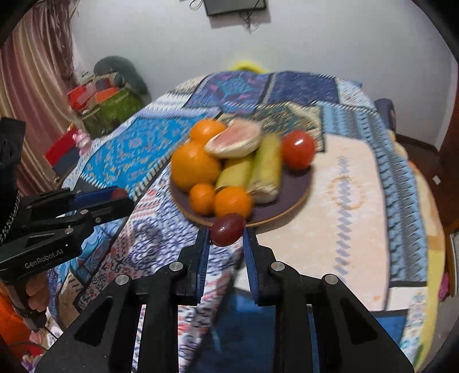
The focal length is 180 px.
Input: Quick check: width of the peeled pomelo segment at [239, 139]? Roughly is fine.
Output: 4 centimetres.
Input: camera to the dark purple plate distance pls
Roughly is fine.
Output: 19 centimetres.
